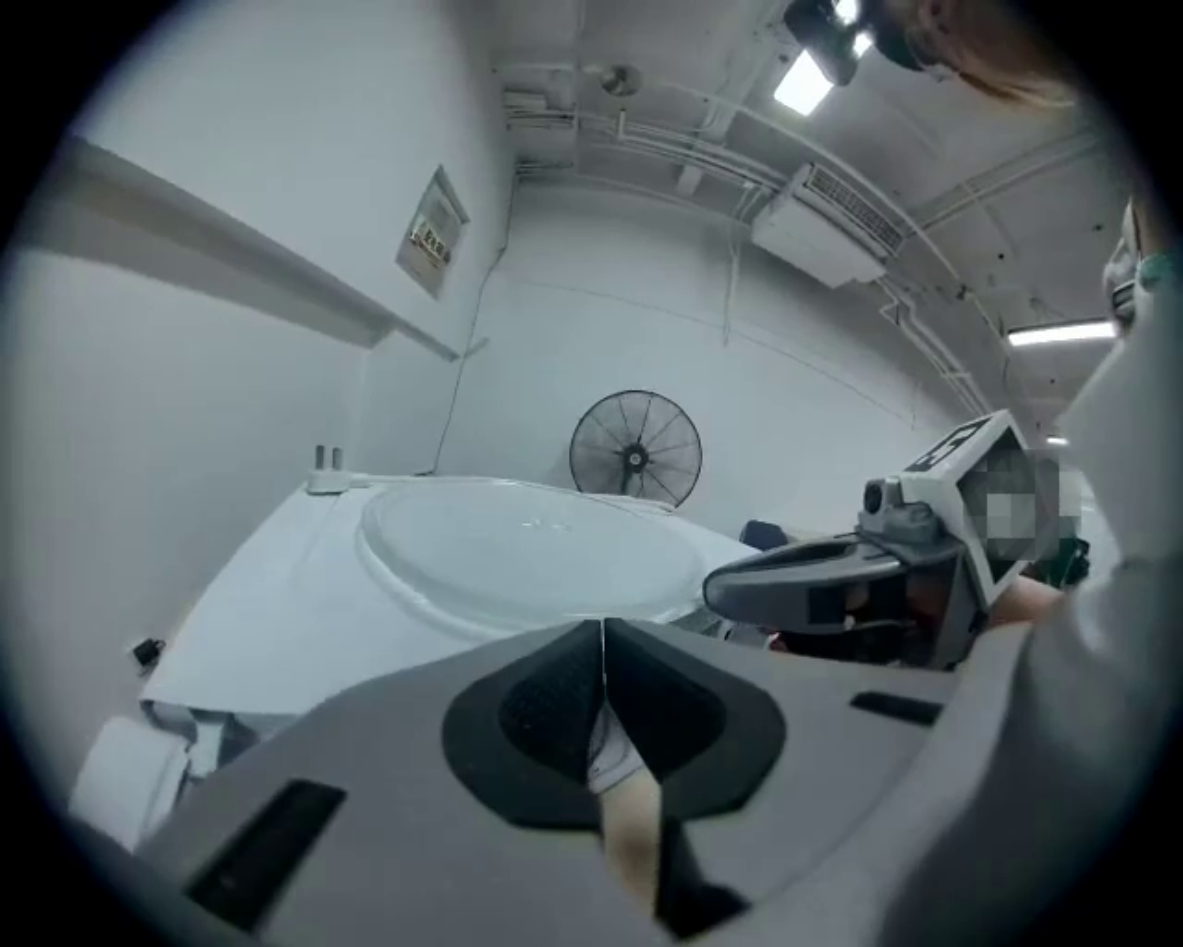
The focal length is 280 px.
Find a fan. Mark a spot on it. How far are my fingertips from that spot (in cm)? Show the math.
Where the fingertips would meet: at (614, 607), depth ≈ 11.0 cm
Fan: at (634, 444), depth ≈ 164.3 cm
Ahead = object depth − fingertip depth = 164.3 − 11.0 = 153.3 cm
Right of the fingertips ≈ 23.0 cm
Down from the fingertips ≈ -25.6 cm
Total distance = √(ahead² + right² + down²) = √(153.3² + 23.0² + (-25.6)²) = 157.1 cm
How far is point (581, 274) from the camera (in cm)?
167.4
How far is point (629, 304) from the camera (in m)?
1.722
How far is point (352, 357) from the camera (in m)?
0.916
